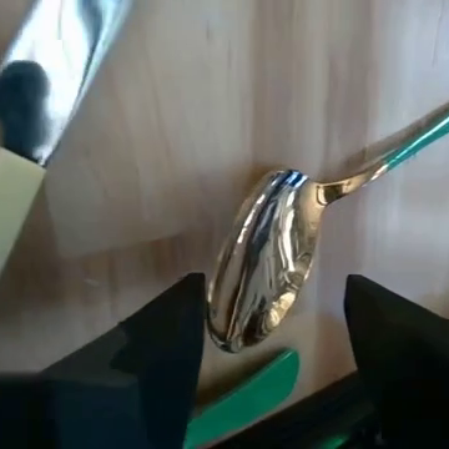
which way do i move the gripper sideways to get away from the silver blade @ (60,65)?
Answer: right
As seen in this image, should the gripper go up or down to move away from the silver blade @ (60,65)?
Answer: down
